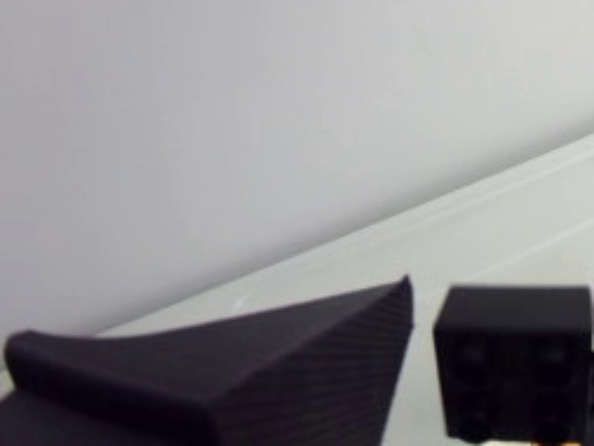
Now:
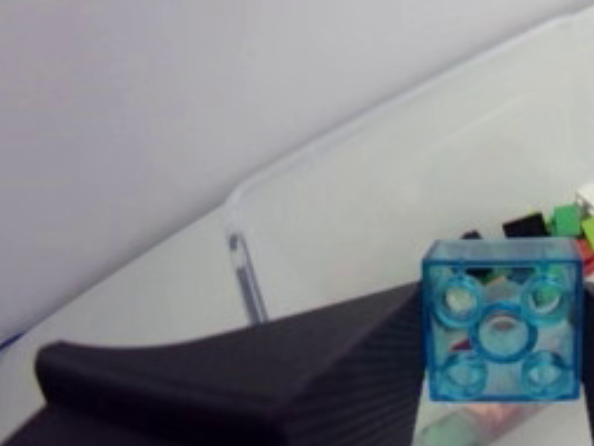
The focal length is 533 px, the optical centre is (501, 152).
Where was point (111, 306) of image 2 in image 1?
hidden
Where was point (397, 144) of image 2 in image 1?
[455, 256]
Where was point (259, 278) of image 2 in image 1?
hidden
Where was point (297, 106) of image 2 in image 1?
[318, 186]
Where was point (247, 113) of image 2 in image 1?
[261, 185]
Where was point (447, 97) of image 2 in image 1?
[523, 204]
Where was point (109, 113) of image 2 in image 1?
[102, 157]
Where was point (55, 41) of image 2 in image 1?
[52, 60]
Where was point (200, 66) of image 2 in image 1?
[214, 122]
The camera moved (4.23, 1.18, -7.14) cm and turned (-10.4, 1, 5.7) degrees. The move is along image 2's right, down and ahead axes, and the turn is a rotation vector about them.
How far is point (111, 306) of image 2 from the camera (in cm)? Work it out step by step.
Same point in image 1: hidden, so can't triangulate
Estimated depth ≈ 47.7 cm
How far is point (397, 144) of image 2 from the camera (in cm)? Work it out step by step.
Same point in image 1: (455, 256)
Lens distortion: small
Corrected for the turn = (455, 256) rotated by (10.4, -1, -5.7) degrees = (452, 163)
Shift in x = 452 - 397 = 55 px
Pixels from centre = 452 - 501 = -49 px
Depth = (focal length × move right - pixels from centre × move ahead) / shift = (533 × 4.23 - (-49) × (-7.14)) / 55 = (2254.59 - 349.86) / 55 = 1904.73 / 55 = 34.6 cm
